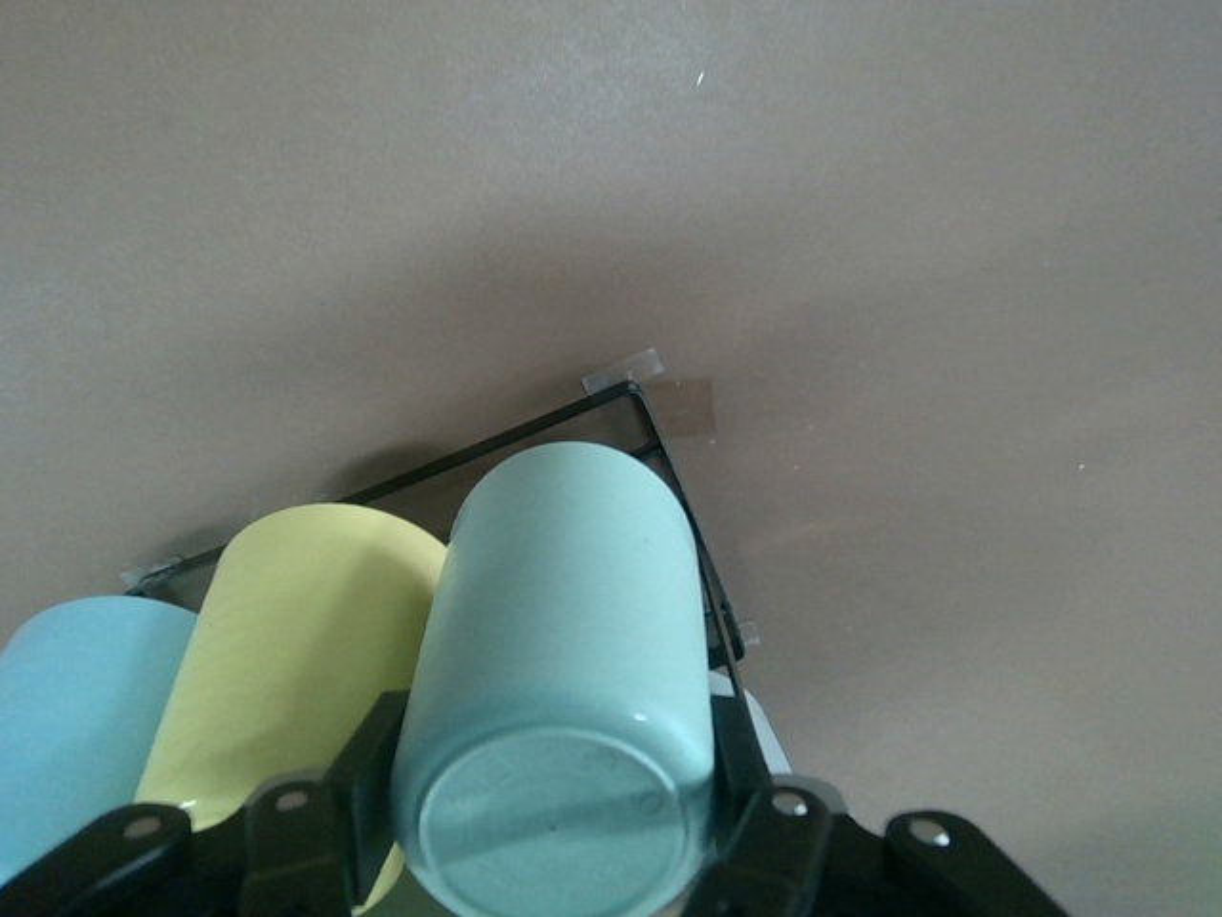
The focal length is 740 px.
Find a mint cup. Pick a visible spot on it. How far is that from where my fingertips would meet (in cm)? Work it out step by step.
Where the fingertips would meet: at (567, 730), depth: about 16.4 cm
Mint cup: at (556, 688), depth: about 12.5 cm
Ahead = object depth - fingertip depth = 12.5 - 16.4 = -3.9 cm
Right of the fingertips: about 0.1 cm
Down from the fingertips: about -2.1 cm
Straight-line distance = sqrt(ahead^2 + right^2 + down^2) = sqrt((-3.9)^2 + 0.1^2 + (-2.1)^2) = 4.4 cm
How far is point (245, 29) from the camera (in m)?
0.234
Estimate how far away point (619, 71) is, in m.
0.244
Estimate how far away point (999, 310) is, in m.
0.280
